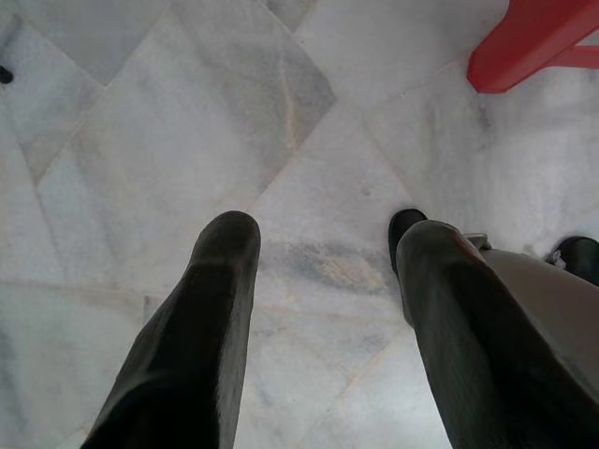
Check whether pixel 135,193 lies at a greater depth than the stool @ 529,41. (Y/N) Y
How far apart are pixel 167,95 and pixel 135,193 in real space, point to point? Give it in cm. 17.9 cm
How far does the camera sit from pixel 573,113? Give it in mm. 589 mm
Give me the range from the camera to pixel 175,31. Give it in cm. 64.1 cm
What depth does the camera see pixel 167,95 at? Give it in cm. 65.0 cm
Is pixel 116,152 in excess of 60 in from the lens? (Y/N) N
